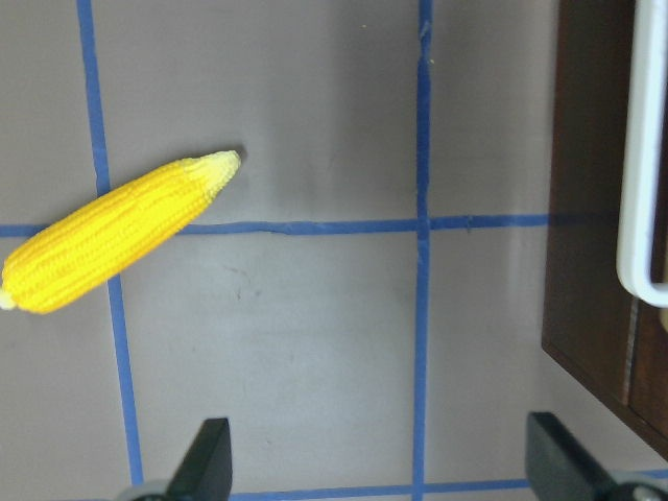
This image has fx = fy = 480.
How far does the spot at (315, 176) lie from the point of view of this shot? 13.1 inches
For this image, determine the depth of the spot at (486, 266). 13.9 inches
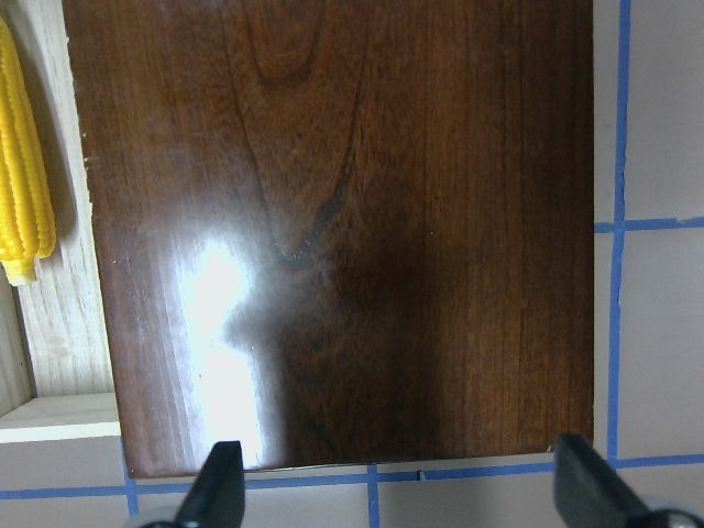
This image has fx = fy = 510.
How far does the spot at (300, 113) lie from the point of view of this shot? 10.9 inches
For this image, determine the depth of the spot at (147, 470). 12.4 inches
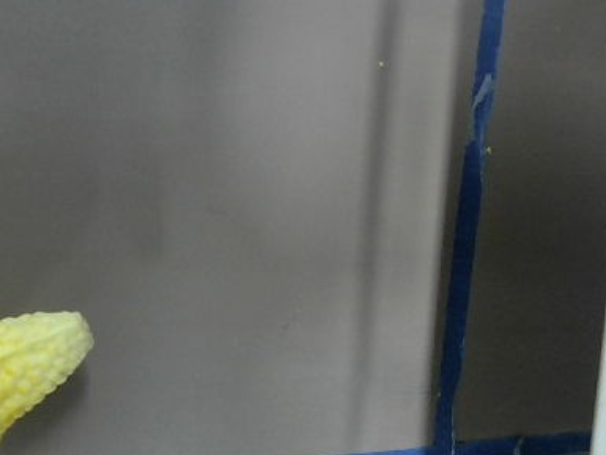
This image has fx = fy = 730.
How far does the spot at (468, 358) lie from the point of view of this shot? 11.6 inches
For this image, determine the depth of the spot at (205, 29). 9.6 inches
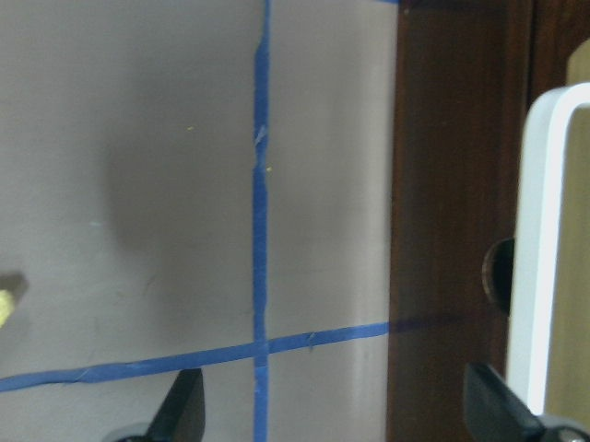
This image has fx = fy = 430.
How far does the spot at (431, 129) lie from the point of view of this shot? 12.9 inches
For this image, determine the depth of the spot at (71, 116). 9.7 inches
